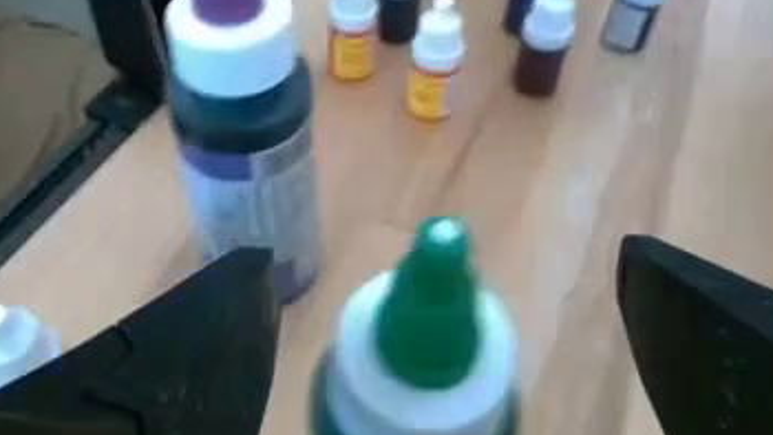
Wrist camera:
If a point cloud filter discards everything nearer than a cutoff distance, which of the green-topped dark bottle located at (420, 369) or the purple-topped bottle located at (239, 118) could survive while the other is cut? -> The purple-topped bottle
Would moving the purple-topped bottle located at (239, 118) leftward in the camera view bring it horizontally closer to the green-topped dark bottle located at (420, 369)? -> No
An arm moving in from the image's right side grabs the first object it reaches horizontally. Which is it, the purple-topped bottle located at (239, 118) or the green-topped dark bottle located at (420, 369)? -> The green-topped dark bottle
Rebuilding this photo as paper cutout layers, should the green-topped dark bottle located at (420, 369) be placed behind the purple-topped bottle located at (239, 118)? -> No
